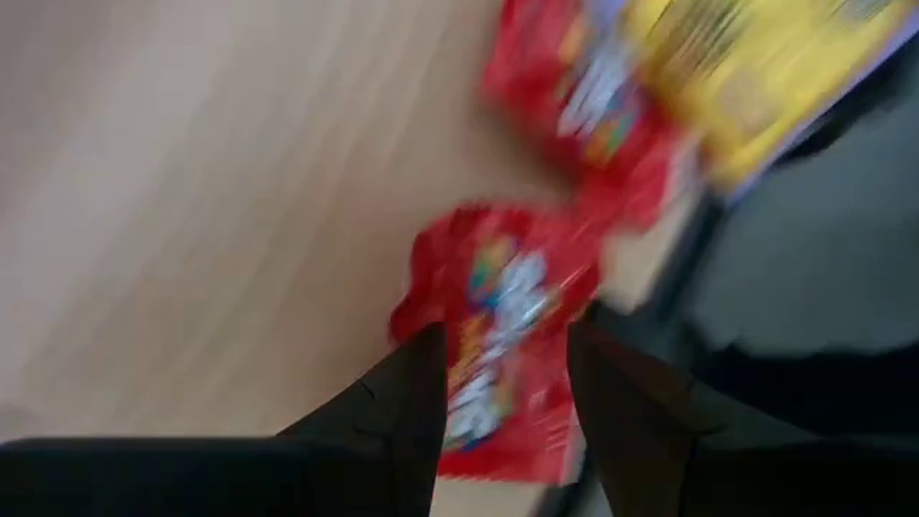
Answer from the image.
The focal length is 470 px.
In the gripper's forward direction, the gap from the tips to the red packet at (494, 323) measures 1.1 centimetres.
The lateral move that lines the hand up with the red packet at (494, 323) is 0.2 centimetres to the left.
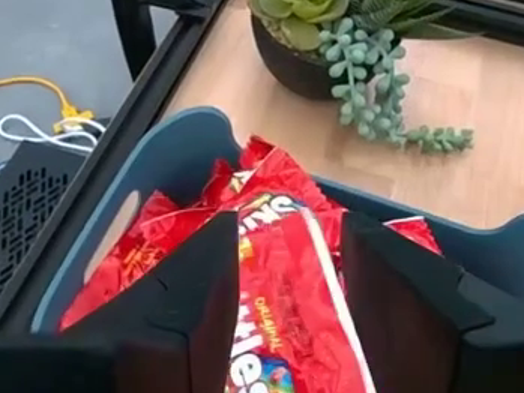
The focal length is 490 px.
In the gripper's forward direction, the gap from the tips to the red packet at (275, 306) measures 3.9 centimetres.
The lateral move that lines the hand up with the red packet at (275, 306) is 0.4 centimetres to the left.
